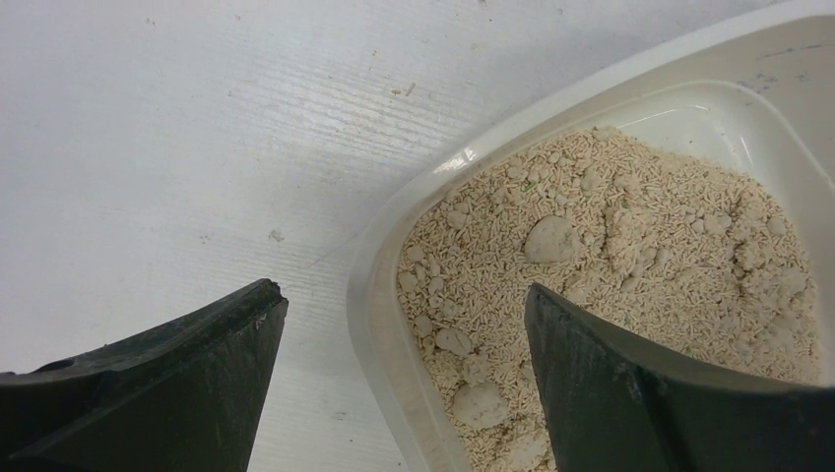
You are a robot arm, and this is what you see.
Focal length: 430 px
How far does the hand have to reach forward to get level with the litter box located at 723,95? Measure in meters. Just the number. 0.137
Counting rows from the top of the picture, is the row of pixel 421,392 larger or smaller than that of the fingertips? larger
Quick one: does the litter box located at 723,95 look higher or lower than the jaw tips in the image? higher
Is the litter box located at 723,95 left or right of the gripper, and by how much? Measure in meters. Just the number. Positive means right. 0.180
